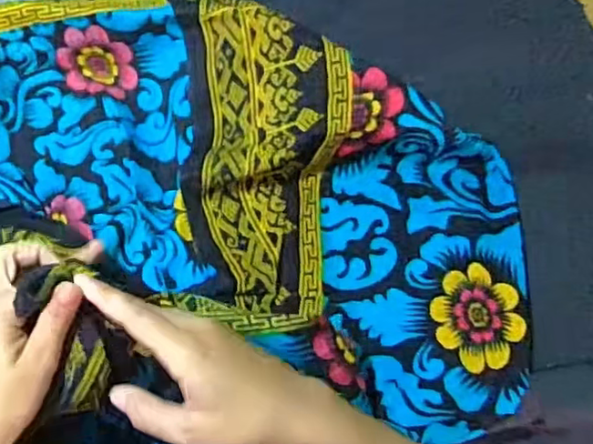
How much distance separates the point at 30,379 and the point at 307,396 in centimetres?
15.9

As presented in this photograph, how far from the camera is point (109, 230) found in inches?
20.34

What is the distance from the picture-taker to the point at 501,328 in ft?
1.73

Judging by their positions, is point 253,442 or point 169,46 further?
point 169,46

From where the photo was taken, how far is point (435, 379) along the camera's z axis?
0.51 meters

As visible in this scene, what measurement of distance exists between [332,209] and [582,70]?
320 millimetres

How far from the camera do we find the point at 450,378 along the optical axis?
1.659 feet

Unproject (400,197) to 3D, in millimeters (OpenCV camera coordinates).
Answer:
(87, -20, 590)

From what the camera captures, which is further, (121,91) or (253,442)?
(121,91)

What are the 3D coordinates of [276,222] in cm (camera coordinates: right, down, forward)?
(-2.1, 0.1, 55.0)

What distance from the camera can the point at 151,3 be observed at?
572mm

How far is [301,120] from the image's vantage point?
54.3 centimetres

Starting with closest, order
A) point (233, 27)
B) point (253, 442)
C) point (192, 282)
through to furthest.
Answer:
point (253, 442) → point (192, 282) → point (233, 27)

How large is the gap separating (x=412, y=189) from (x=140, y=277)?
257 millimetres

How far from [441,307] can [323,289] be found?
94 mm

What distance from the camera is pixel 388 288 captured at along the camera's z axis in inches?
21.76

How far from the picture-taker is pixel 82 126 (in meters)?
0.57

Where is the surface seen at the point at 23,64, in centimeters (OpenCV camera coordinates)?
(-26.0, -15.0, 56.6)

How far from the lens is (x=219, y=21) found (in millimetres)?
565

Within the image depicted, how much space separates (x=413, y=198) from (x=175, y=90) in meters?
0.24

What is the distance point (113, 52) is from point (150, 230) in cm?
17.9

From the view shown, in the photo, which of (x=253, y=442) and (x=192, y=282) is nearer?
(x=253, y=442)

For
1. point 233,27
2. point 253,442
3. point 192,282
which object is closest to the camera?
point 253,442
